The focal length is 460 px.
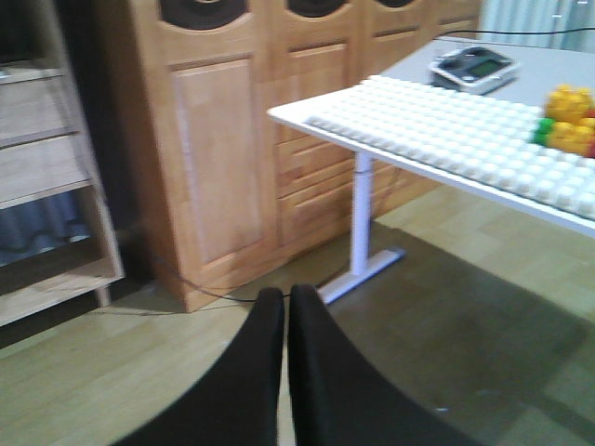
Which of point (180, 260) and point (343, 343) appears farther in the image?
point (180, 260)

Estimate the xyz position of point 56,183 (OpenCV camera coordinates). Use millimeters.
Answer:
(-607, -52, 1218)

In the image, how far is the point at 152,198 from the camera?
1.34 m

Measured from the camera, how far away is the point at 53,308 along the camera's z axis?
1.50 meters

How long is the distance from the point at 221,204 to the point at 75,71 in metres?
0.56

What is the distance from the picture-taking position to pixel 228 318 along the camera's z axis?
1.42 m

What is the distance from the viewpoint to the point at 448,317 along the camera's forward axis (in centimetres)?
140.6

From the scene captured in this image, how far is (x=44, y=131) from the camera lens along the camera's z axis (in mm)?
1158

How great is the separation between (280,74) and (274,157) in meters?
0.25

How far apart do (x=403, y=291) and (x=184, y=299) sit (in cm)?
70.9

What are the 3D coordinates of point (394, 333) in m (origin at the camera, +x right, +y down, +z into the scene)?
(0.318, 0.383, 1.358)

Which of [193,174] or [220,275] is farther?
[220,275]

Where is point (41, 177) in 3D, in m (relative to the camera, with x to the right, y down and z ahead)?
(-0.631, -0.068, 1.189)

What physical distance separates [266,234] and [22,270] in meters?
0.79

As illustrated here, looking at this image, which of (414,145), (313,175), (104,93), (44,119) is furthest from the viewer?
(313,175)

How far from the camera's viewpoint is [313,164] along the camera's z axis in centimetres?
157.3

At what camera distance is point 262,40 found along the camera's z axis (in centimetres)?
126.3

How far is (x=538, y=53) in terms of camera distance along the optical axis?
110.3 centimetres

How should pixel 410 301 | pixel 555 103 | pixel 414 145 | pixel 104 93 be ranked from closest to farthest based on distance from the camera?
pixel 555 103 < pixel 414 145 < pixel 104 93 < pixel 410 301

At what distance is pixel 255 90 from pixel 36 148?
585 millimetres

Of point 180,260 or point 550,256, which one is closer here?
point 180,260

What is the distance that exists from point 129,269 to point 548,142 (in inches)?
54.13

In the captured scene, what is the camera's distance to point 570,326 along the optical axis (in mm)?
1358
